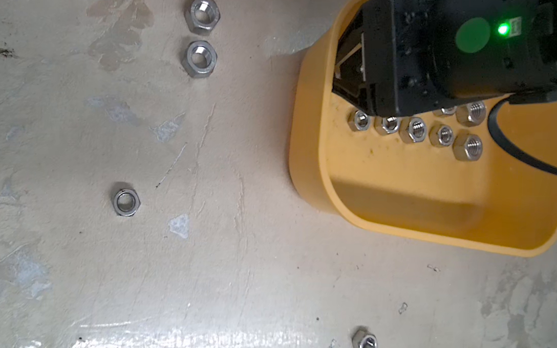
* **sensor-to-point at 433,107 distance:** 0.22 metres.
* **lens-to-point at 532,56 distance:** 0.17 metres.
* **the point at 234,236 distance to camera:** 0.27 metres.
* **est. distance the point at 433,107 to the point at 214,70:** 0.15 metres.
* **the point at 234,236–the point at 435,343 distance:** 0.23 metres.
* **distance from camera to the point at 38,308:** 0.21 metres.
* **the point at 405,263 depth estimate:** 0.35 metres.
* **spatial distance the point at 38,308 to the point at 405,263:** 0.31 metres.
